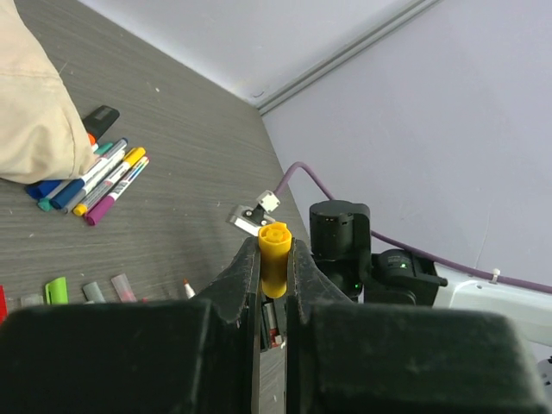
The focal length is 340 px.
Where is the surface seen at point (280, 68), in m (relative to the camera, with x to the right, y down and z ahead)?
(0.012, -0.347, 0.837)

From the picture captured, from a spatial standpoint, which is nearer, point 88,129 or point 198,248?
point 88,129

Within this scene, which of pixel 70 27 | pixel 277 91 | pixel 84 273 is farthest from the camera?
pixel 277 91

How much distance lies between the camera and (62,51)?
40.8 centimetres

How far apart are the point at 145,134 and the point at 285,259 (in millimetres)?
420

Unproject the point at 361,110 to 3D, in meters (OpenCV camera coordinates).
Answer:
(0.214, -0.244, 0.842)

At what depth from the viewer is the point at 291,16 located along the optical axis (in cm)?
69.0

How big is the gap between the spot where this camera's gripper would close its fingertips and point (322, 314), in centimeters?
11.5

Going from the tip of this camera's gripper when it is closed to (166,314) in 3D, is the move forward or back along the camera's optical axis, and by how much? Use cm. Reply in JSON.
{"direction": "back", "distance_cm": 11.5}

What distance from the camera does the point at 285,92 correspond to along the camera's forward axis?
0.921 m

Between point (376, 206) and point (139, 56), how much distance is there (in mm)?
591

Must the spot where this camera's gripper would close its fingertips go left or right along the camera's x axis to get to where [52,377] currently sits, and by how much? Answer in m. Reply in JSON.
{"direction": "left", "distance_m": 0.018}

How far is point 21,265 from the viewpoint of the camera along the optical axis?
27.0cm

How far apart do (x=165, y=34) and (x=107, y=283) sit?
1.583 ft

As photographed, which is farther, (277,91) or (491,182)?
(277,91)

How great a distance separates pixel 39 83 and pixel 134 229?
0.555 feet

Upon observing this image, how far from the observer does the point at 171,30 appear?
2.003 feet

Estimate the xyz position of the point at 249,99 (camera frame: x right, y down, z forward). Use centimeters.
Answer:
(-7.0, -29.0, 90.0)

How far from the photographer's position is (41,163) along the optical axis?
28.5 centimetres

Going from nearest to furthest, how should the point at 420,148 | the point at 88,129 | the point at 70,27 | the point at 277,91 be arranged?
1. the point at 88,129
2. the point at 70,27
3. the point at 420,148
4. the point at 277,91

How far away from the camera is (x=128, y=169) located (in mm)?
413

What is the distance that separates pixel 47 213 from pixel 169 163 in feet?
0.677

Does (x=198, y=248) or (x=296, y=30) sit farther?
(x=296, y=30)

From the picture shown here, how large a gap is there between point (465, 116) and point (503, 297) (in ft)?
1.696

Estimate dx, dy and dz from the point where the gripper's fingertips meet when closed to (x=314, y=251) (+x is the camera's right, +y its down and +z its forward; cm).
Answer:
(4.7, 3.3, 24.5)

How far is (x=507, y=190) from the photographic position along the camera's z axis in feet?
2.283

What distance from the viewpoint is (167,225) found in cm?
43.2
